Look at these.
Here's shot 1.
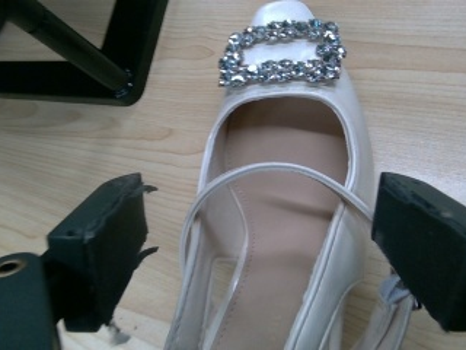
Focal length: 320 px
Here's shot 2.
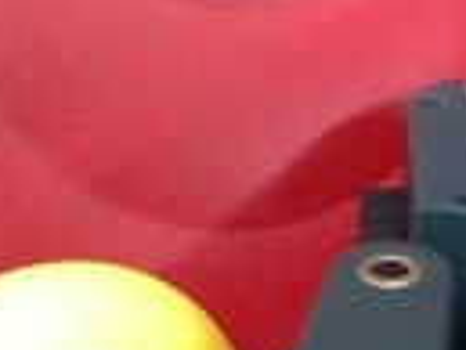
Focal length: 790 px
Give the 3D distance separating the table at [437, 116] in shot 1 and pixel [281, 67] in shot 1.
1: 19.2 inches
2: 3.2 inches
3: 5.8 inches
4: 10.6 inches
2: 3.2 inches
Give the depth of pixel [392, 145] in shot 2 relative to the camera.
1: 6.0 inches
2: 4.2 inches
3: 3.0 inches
2: 4.2 inches
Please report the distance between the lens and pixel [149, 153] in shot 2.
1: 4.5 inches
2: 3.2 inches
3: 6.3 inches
1: 4.5 inches
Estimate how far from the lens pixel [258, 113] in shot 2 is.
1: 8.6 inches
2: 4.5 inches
2: 4.5 inches
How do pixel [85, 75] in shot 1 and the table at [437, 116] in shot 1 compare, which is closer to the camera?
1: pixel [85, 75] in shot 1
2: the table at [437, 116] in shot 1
2: the table at [437, 116] in shot 1
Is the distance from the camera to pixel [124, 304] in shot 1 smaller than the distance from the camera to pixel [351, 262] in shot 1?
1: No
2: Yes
1: No
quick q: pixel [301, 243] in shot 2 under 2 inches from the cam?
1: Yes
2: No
2: No
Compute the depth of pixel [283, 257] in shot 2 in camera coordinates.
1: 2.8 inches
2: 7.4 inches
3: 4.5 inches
3: 4.5 inches
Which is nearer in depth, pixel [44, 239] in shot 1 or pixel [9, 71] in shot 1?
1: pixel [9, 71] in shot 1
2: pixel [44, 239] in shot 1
2: pixel [44, 239] in shot 1
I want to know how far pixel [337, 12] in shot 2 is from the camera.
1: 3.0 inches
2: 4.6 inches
2: 4.6 inches
